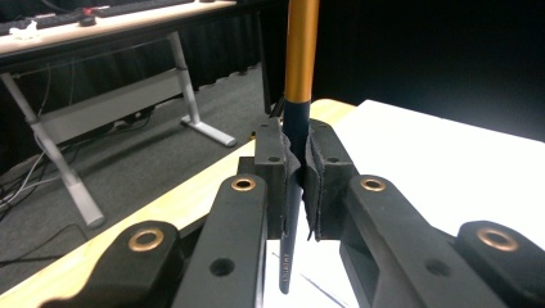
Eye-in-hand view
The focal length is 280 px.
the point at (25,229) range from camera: 122 cm
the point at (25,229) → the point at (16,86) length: 62 cm
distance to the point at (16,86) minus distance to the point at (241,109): -93 cm
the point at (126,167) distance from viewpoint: 155 cm
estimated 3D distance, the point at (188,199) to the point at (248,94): 197 cm
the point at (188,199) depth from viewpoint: 36 cm
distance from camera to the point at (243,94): 226 cm
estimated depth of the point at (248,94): 226 cm
